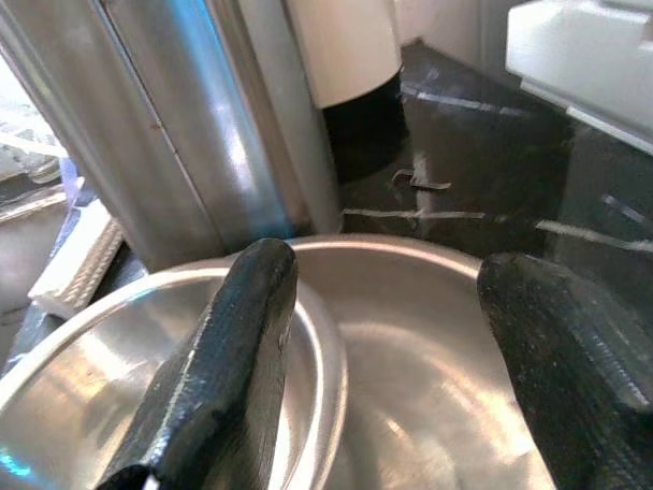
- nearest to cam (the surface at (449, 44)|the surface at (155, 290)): surface at (155, 290)
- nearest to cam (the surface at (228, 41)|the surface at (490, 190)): surface at (228, 41)
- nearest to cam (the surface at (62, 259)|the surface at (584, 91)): surface at (62, 259)
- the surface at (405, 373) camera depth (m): 0.16
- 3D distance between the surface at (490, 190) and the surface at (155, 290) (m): 0.18
